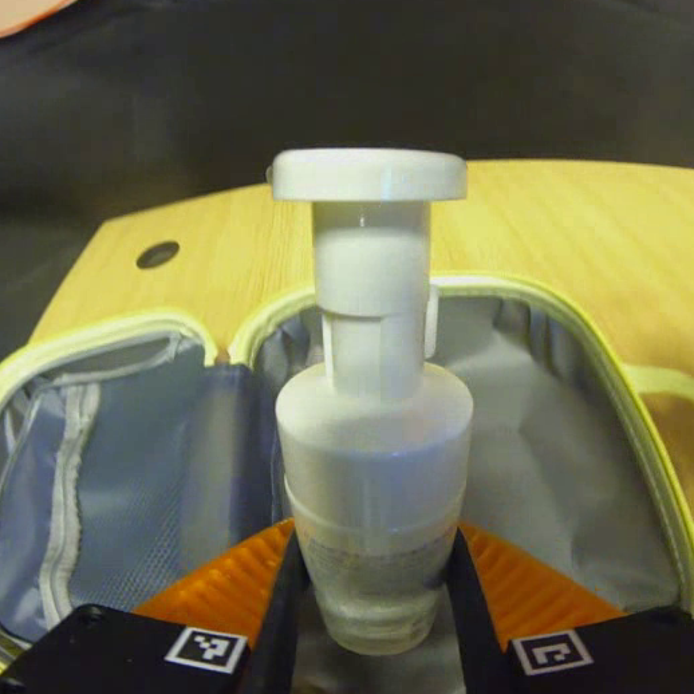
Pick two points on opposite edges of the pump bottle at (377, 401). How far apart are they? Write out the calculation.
Real size: about 4.6 cm
Opposite edges: (276, 404), (473, 399)
Size in the image = sqrt((473 - 276)^2 + (404 - 399)^2) = 197 px
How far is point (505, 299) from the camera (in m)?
0.290
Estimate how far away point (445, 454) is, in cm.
9.1
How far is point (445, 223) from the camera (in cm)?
47.6
